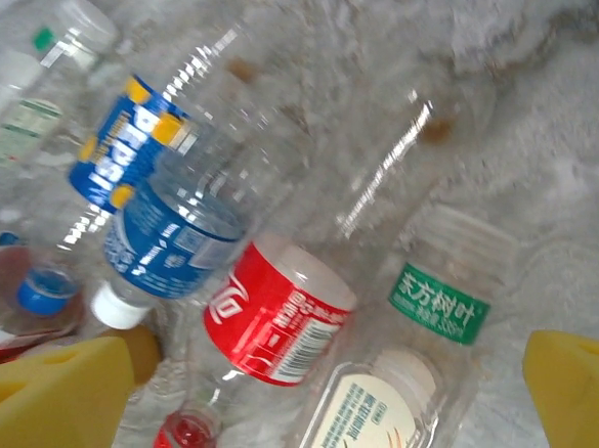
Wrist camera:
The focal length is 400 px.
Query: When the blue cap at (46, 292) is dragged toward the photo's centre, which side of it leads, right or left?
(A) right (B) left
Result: (A) right
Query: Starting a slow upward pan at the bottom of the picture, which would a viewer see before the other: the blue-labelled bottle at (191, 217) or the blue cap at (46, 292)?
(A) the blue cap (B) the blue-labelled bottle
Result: (A) the blue cap
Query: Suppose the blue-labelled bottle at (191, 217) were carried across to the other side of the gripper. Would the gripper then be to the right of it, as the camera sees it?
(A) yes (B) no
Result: (B) no
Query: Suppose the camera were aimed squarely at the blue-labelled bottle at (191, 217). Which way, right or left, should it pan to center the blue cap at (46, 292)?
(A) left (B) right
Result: (A) left
